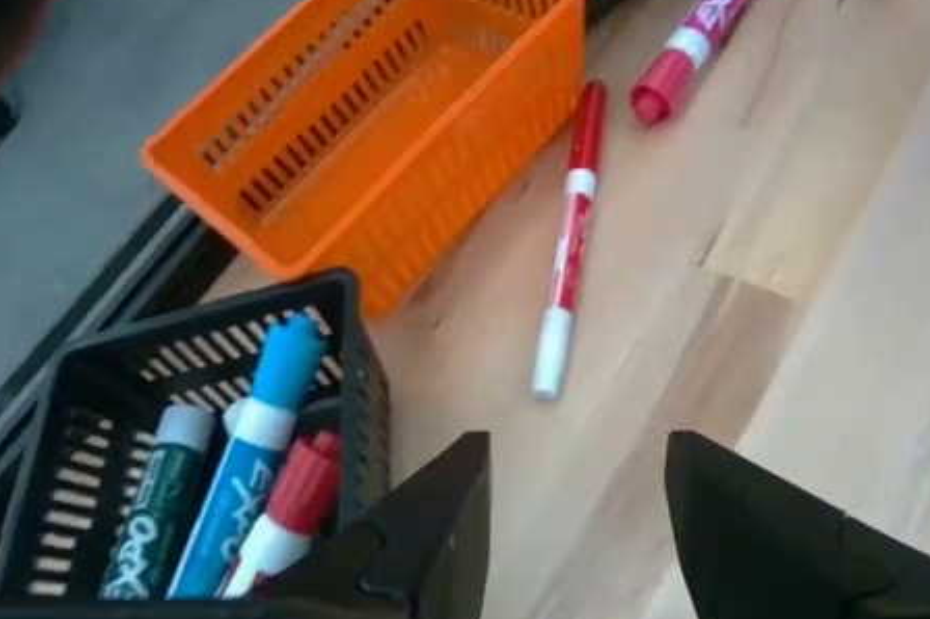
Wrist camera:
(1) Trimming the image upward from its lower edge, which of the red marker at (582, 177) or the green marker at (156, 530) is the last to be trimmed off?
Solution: the red marker
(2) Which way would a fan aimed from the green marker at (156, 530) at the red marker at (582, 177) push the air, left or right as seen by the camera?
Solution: right
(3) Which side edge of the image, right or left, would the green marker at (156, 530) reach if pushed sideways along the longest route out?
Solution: right
